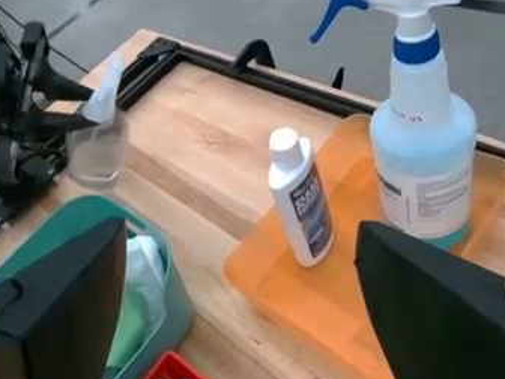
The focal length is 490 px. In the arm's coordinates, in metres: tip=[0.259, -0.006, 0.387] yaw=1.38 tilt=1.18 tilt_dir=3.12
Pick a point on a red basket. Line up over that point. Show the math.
Red basket: at (172, 370)
Going straight down, the gripper lands: below the picture
Gap right in the picture ≈ -0.175 m
Gap up in the picture ≈ 0.123 m
Picture right, in the arm's axes = (cos(yaw), sin(yaw)) = (cos(1.38), sin(1.38)) = (0.190, 0.982)
Picture up, in the arm's axes = (-sin(yaw), cos(yaw)) = (-0.982, 0.190)
Move = gap right * picture right + gap up * picture up = -0.175 * (0.190, 0.982) + 0.123 * (-0.982, 0.190) = (-0.154, -0.148) m
New position = tip + move = (0.259, -0.006) + (-0.154, -0.148) = (0.105, -0.154) m
Length of the move = sqrt((-0.154)^2 + (-0.148)^2) = 0.214 m
Lined up before moving (within 0.02 m)? 0.214 >= 0.02, so no
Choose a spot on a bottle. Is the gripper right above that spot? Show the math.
Bottle: at (295, 184)
Going straight down, the gripper lands: below the picture
Gap right in the picture ≈ -0.015 m
Gap up in the picture ≈ 0.234 m
Picture right, in the arm's axes = (cos(yaw), sin(yaw)) = (cos(1.38), sin(1.38)) = (0.190, 0.982)
Picture up, in the arm's axes = (-sin(yaw), cos(yaw)) = (-0.982, 0.190)
Move = gap right * picture right + gap up * picture up = -0.015 * (0.190, 0.982) + 0.234 * (-0.982, 0.190) = (-0.233, 0.030) m
New position = tip + move = (0.259, -0.006) + (-0.233, 0.030) = (0.026, 0.024) m
Length of the move = sqrt((-0.233)^2 + 0.030^2) = 0.235 m
Lined up (within 0.02 m)? 0.235 >= 0.02, so no
